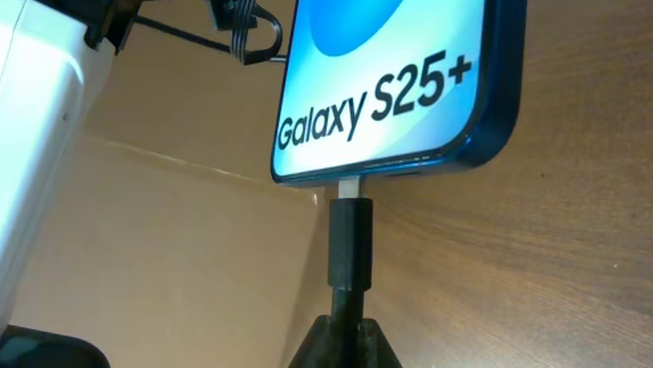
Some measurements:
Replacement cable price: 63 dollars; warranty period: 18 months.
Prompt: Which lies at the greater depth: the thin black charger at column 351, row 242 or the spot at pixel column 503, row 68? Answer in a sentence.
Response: Checking the thin black charger at column 351, row 242 against the spot at pixel column 503, row 68, the farther from the camera turns out to be the thin black charger at column 351, row 242.

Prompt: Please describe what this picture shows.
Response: A phone with a lit blue screen is shown near a wood-grain surface, with a black connector meeting its lower edge and a white object at the left.

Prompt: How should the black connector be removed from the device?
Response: Pull it straight out, gently.

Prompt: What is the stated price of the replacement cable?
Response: 63 dollars

